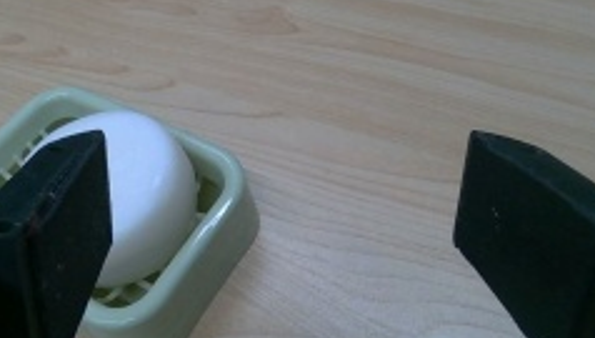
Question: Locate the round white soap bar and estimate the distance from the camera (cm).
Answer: (133, 184), 18.5 cm

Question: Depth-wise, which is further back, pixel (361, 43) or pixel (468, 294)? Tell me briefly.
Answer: Ranking pixel (361, 43) and pixel (468, 294) by depth, the farther comes out as pixel (361, 43).

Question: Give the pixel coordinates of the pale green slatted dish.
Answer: (211, 281)

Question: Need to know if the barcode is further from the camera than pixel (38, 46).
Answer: I can't see the barcode here.

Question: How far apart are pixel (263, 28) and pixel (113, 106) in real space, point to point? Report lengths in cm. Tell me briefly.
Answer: The real-world distance between pixel (263, 28) and pixel (113, 106) is approximately 11.1 cm.

